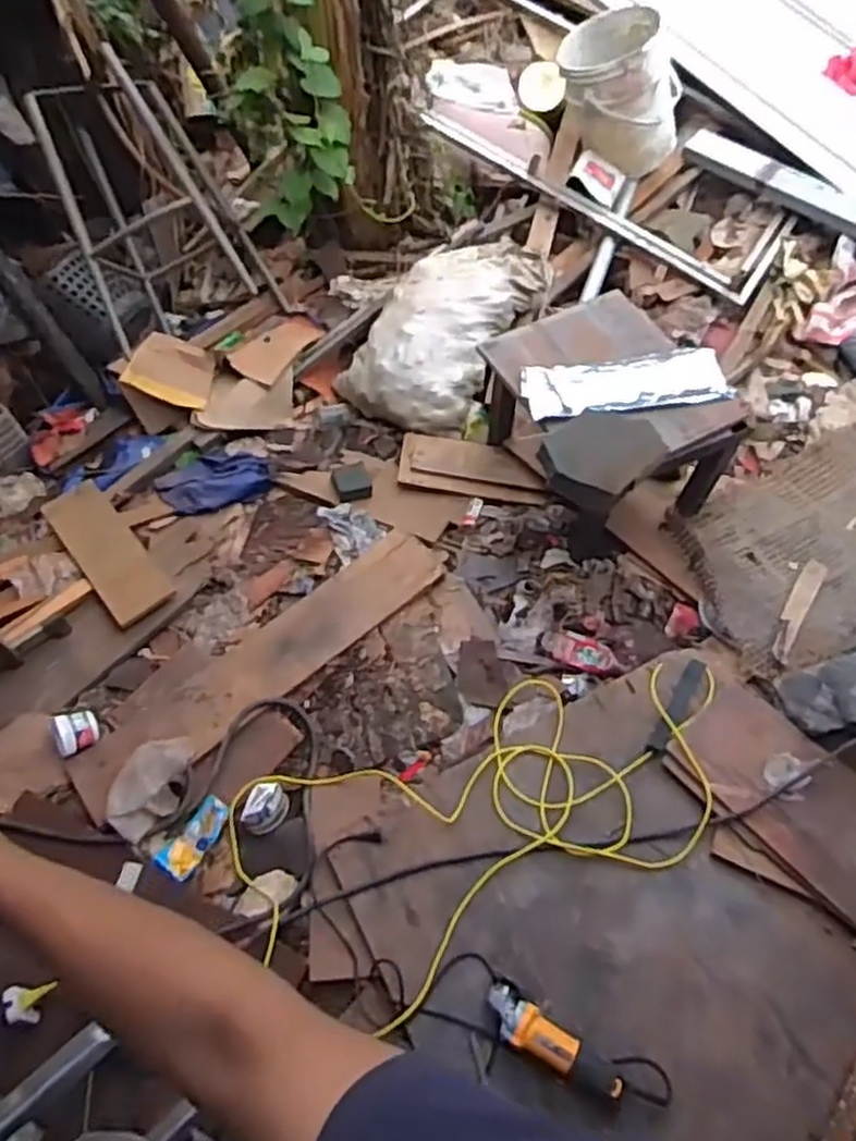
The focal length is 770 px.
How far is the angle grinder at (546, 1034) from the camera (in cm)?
136.4
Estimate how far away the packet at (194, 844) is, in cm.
163.4
